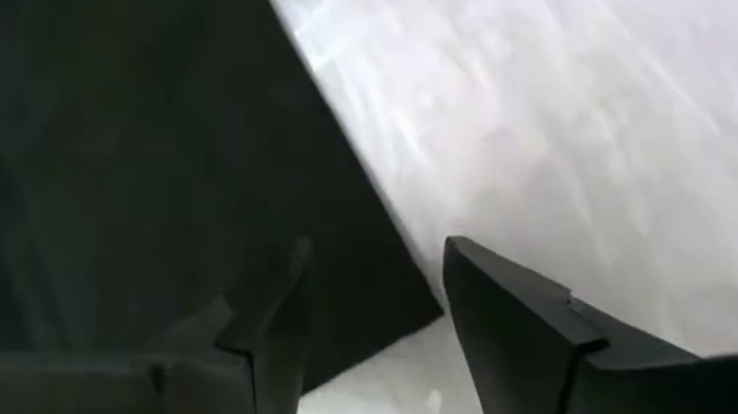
Q: How far above or below the gripper's pointing line does the black cloth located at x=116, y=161 sit in the in-hand camera? No need to be exact. Reply in plain English.
A: It's 1 cm up.
Q: Give me the range from the camera to the black cloth. No need to be exact. Reply in plain English.
A: The camera is 16 cm from the black cloth.
Q: Which way is the black cloth, left or right of the gripper jaws? Reply in plain English.
A: left
